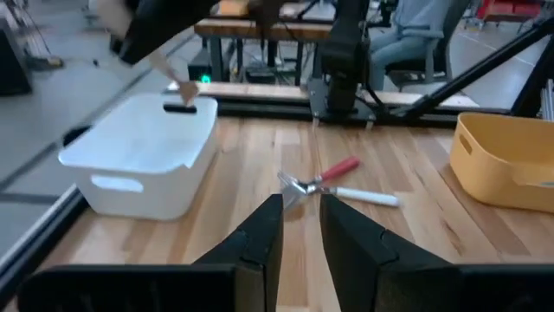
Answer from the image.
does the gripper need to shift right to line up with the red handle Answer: Yes.
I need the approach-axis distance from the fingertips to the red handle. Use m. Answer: 0.316
